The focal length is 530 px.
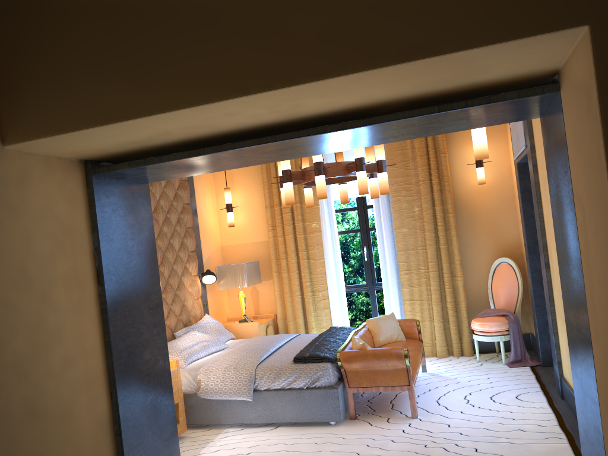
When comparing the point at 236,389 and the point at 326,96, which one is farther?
the point at 236,389

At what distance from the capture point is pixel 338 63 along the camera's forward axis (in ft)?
6.61

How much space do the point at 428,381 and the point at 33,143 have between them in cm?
439

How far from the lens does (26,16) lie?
241 centimetres

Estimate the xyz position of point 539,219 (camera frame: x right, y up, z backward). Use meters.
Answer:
(2.03, 0.16, -4.53)

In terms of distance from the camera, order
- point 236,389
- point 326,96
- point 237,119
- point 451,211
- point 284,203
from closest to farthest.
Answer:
1. point 326,96
2. point 237,119
3. point 236,389
4. point 284,203
5. point 451,211

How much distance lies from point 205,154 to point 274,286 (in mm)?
4343

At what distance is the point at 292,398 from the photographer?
4.56 m

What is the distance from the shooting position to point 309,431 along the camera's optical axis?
4.43m

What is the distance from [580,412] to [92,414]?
257 cm

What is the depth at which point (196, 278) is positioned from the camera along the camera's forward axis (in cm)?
642

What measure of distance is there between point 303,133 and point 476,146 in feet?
4.24

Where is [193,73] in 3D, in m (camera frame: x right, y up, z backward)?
(-0.46, 0.69, -2.19)

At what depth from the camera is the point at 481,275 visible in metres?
6.46

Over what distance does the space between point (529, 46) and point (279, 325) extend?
5.50 meters

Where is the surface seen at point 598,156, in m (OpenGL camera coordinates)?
(1.04, 0.29, -1.85)

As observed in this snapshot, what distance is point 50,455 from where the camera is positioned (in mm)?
2518

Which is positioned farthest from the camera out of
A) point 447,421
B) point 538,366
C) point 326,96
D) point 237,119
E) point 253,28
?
point 538,366

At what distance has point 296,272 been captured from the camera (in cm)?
689

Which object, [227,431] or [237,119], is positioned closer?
[237,119]

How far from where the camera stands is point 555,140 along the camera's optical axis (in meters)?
2.53

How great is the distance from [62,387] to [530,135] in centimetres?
403

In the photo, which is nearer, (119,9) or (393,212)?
(119,9)
